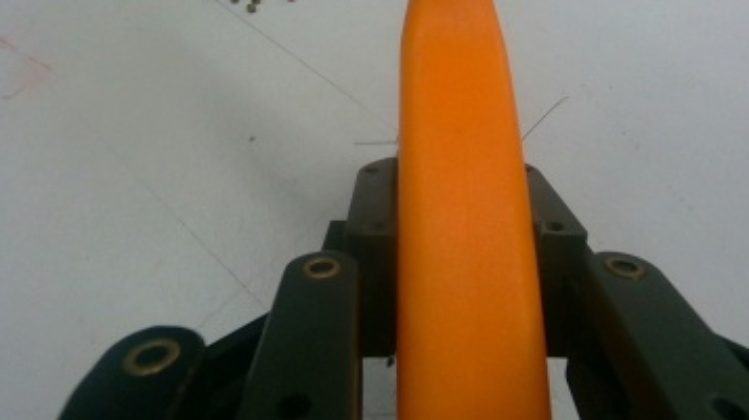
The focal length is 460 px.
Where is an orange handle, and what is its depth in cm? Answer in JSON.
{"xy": [471, 324], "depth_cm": 6.9}
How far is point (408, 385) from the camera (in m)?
0.067
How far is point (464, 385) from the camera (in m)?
0.065
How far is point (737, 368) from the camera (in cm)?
5.2
